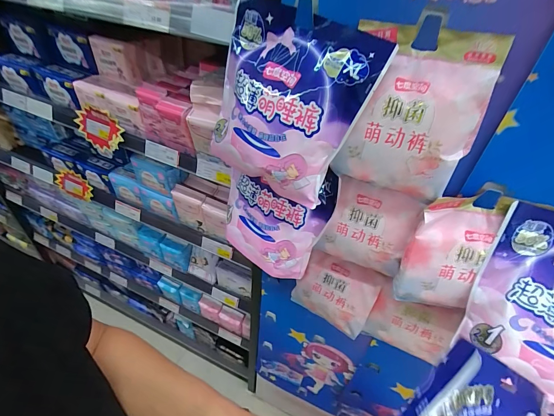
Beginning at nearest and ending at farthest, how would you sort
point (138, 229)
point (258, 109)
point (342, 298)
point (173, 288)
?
point (258, 109), point (342, 298), point (138, 229), point (173, 288)

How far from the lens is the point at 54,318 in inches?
10.27

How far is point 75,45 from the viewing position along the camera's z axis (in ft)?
2.32

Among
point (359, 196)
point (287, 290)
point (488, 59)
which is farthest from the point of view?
point (287, 290)

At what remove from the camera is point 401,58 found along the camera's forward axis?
0.34m

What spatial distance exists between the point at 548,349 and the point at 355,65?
1.415 ft

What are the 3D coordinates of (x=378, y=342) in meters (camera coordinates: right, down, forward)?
(0.238, 0.316, 0.697)

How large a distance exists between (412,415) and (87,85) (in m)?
0.82

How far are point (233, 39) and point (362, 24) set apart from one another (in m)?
0.20

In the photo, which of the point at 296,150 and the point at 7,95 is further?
the point at 7,95

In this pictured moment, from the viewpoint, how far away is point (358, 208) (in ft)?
1.53

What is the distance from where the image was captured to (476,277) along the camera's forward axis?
0.42m

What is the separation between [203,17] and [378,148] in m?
0.34

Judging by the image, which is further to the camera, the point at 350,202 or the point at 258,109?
the point at 350,202

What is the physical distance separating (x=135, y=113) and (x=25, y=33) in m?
0.36

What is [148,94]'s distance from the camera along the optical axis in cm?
61.0

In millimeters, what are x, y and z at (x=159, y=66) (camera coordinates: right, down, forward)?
(-303, -364, 768)

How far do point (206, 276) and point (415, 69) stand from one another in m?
0.83

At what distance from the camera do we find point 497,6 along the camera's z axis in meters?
0.29

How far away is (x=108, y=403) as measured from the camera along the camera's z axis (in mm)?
292

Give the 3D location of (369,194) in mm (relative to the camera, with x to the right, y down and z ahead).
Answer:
(142, -20, 458)

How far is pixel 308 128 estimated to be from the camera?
389 mm

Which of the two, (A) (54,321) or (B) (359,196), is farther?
(B) (359,196)
